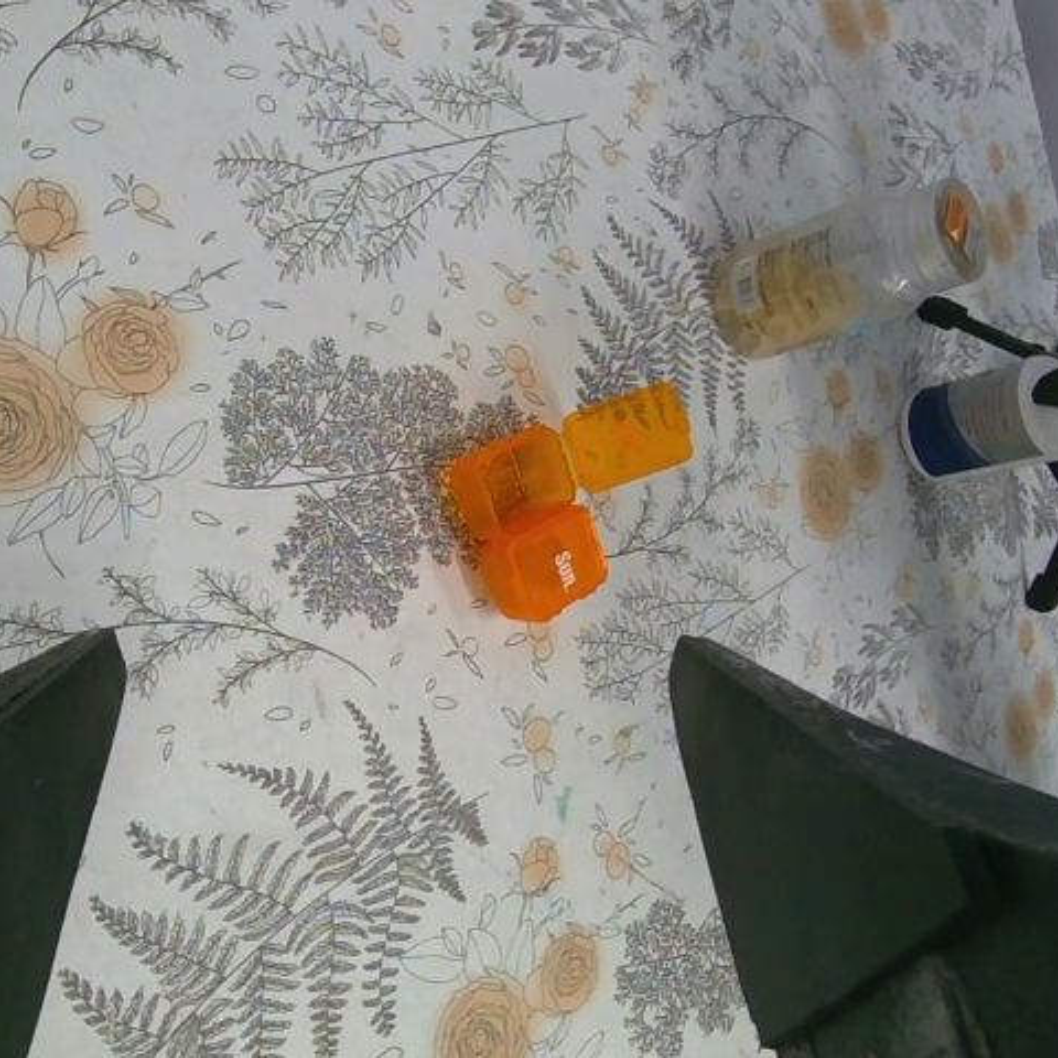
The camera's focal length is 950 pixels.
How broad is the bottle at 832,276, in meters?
About 0.047 m.
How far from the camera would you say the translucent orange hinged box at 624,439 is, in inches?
12.3 in, roughly.
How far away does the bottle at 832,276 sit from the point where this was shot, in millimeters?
Its depth is about 367 mm.
